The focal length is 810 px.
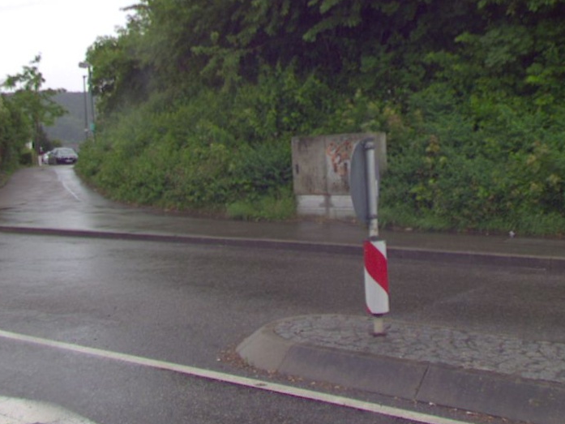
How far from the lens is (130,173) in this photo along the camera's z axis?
19.8m

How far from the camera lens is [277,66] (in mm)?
17171

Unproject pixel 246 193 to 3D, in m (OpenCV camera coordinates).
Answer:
(-0.73, -0.38, 16.42)

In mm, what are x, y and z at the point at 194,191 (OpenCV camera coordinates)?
(-1873, -426, 17142)

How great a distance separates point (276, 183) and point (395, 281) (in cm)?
319

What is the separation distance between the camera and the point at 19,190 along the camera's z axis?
973 inches

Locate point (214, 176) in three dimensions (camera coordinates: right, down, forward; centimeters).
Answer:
(-144, -73, 1695)

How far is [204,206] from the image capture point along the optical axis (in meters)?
17.0

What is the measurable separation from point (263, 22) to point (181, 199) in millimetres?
4128

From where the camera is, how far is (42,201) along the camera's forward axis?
21.4 m

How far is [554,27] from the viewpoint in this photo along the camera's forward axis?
1555cm

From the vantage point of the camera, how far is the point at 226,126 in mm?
18890

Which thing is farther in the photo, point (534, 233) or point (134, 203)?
point (134, 203)

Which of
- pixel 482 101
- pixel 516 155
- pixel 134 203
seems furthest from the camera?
pixel 134 203

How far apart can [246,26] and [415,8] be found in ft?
13.5

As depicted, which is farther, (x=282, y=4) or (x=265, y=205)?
(x=282, y=4)

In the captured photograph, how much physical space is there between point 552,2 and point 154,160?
9.47 metres

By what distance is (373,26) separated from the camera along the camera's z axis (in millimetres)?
17914

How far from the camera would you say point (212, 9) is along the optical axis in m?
19.1

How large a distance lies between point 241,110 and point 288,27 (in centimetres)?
228

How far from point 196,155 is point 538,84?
733 cm

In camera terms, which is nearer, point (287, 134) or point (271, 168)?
point (271, 168)

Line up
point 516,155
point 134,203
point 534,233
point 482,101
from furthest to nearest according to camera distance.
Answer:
1. point 134,203
2. point 482,101
3. point 516,155
4. point 534,233
